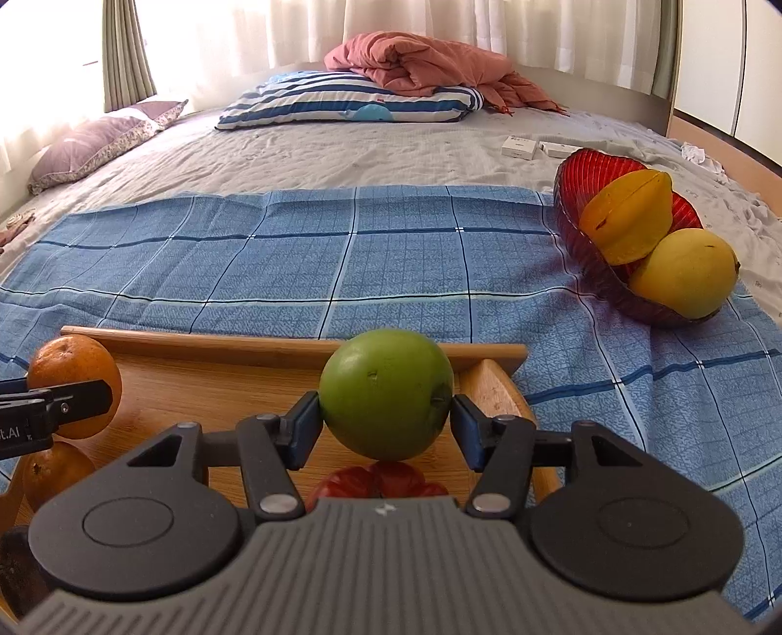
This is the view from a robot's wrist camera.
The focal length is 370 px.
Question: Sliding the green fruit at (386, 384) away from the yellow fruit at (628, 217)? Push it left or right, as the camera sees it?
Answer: left

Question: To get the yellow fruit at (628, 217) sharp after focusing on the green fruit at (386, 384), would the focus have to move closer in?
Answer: no

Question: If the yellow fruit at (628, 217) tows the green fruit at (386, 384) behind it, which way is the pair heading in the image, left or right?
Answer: right

